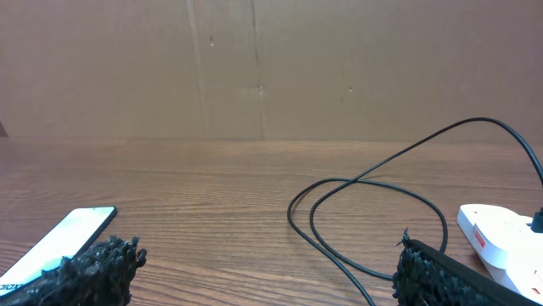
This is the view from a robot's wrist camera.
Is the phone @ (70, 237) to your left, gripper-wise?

Yes.

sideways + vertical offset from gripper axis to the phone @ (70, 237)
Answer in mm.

It's 282 millimeters to the left and 198 millimeters down in the gripper's frame.

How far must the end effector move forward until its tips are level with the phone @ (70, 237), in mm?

Roughly 226 millimeters ahead of the tips.

